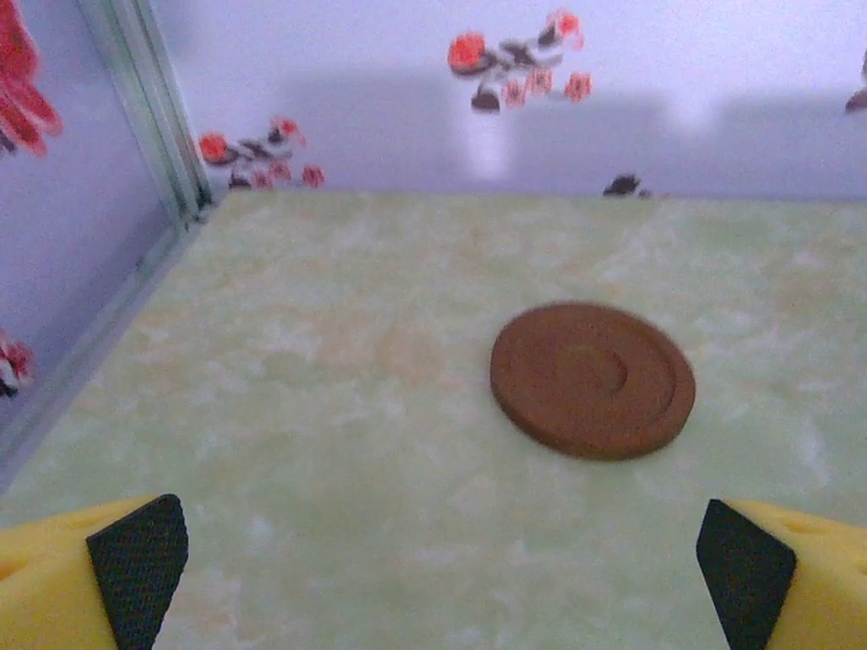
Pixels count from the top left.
Should the hand be moved left or right to match up with the brown coaster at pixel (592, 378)?
=> Right.
From the fingertips, how far forward (along the gripper axis) is the brown coaster? [metres]
=> 0.172 m.
